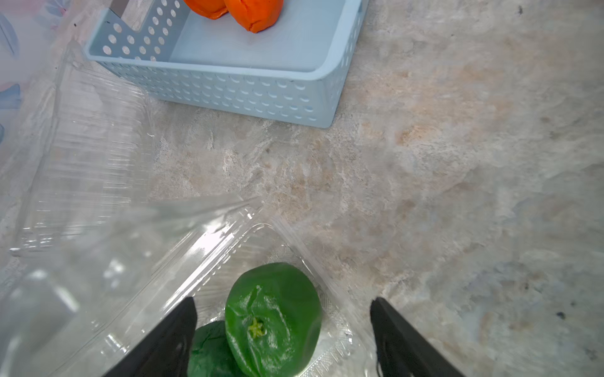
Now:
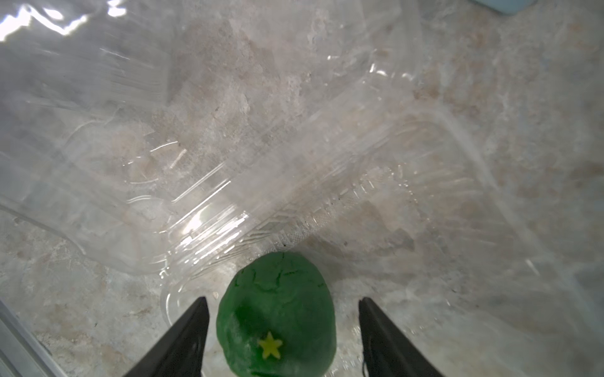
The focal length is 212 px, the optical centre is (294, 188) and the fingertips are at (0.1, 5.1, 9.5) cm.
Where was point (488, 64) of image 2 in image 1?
[327, 157]
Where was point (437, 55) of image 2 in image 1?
[297, 159]
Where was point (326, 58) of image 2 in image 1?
[236, 178]
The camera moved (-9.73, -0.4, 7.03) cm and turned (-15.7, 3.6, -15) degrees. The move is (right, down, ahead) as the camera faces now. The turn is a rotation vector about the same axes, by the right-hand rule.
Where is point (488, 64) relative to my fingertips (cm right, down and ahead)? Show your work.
Same point in image 1: (327, 157)
Lens distortion: small
Corrected for the turn = (327, 157) rotated by (15.7, -3.6, 15) degrees = (331, 104)
Parallax in x = 331 - 488 = -157 px
Pixels from centre = 331 - 294 = 37 px
Depth = (focal length * move right - pixels from centre * move ahead) / parallax = (212 * (-9.73) - 37 * 7.03) / (-157) = (-2062.76 - 260.11) / (-157) = -2322.87 / (-157) = 14.8 cm
Right of the camera ≈ 13.6 cm
Down from the camera ≈ -8.1 cm
From the fingertips = (right, down, depth) - fingertips = (13.6, -8.1, 14.8) - (0.1, 5.1, 9.5) = (13.5, -13.2, 5.3) cm
Between the fingers? no
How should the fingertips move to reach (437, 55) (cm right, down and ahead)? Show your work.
Same point in image 1: (297, 159)
Lens distortion: small
Corrected for the turn = (297, 159) rotated by (15.7, -3.6, 15) degrees = (299, 97)
Parallax in x = 299 - 437 = -138 px
Pixels from centre = 299 - 294 = 5 px
Depth = (focal length * move right - pixels from centre * move ahead) / parallax = (212 * (-9.73) - 5 * 7.03) / (-138) = (-2062.76 - 35.15) / (-138) = -2097.91 / (-138) = 15.2 cm
Right of the camera ≈ 10.4 cm
Down from the camera ≈ -9.0 cm
From the fingertips = (right, down, depth) - fingertips = (10.4, -9.0, 15.2) - (0.1, 5.1, 9.5) = (10.3, -14.1, 5.7) cm
Between the fingers? no
